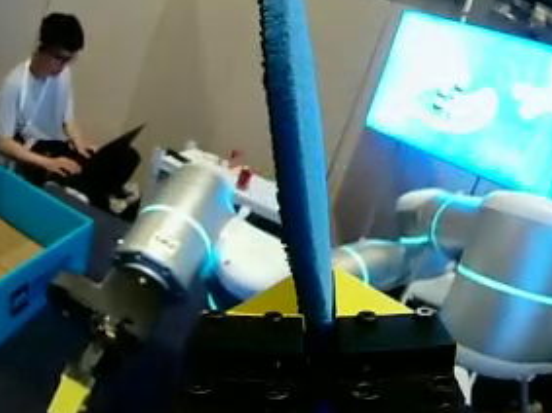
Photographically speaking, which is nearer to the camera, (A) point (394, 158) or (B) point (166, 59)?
(A) point (394, 158)

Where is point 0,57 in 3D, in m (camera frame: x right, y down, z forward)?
(-1.669, -0.757, 1.940)

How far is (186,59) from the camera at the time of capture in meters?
2.53

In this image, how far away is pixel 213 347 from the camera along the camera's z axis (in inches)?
3.35

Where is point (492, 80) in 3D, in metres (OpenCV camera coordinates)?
(0.952, -0.523, 1.571)

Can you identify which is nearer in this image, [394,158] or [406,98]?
[406,98]

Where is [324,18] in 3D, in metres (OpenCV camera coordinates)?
(0.274, -1.090, 2.210)

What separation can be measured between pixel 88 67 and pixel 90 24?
284mm

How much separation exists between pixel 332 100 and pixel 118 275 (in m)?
2.06

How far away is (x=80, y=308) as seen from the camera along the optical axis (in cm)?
36.6

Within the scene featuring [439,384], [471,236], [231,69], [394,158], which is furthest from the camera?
[231,69]

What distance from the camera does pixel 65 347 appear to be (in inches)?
26.08

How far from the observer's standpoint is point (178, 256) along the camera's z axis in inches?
17.88

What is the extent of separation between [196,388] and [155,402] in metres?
0.67

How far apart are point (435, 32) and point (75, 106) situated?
227.5cm

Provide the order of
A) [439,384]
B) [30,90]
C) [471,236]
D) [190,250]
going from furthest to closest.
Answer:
[30,90], [190,250], [471,236], [439,384]

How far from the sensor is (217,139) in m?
2.55

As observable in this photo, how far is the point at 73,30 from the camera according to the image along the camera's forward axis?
154.0 cm

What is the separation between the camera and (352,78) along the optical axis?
7.344ft

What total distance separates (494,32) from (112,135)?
247.6 cm

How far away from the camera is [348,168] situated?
2339 mm

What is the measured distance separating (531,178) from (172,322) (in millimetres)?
1473
